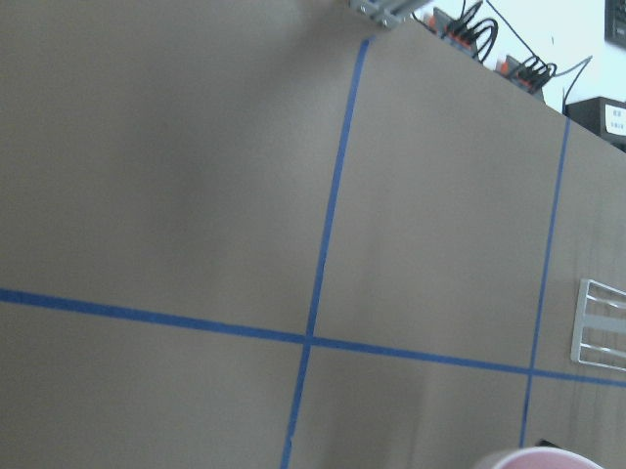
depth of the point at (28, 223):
37.2 centimeters.
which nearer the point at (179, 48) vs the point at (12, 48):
The point at (12, 48).
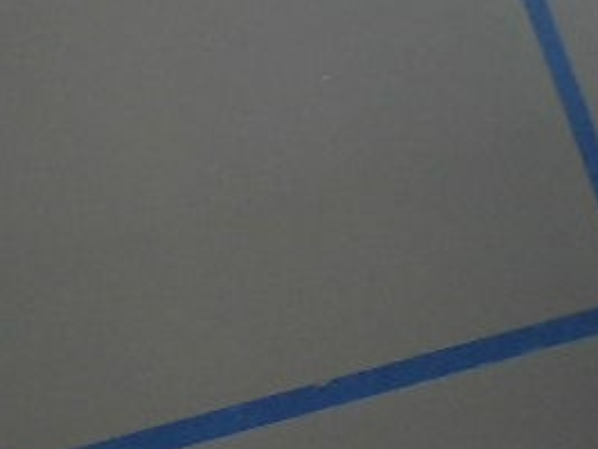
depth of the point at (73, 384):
39.1 centimeters.
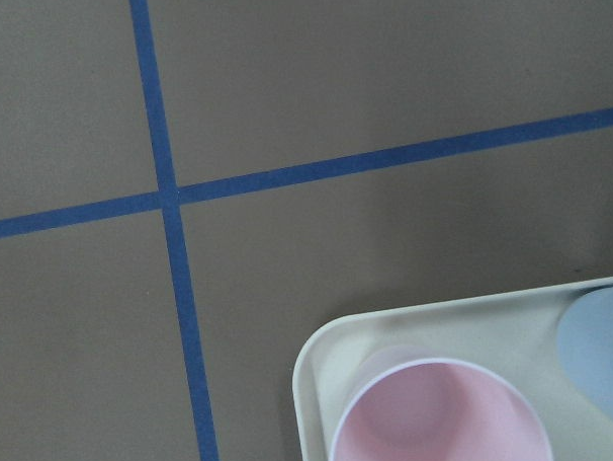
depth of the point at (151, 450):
24.9 centimeters.
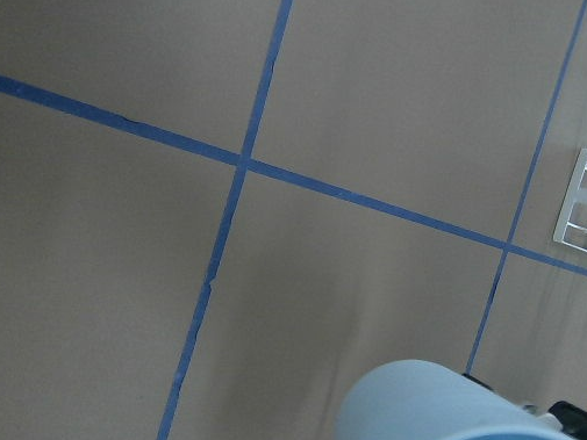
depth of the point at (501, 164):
62.9 centimeters.
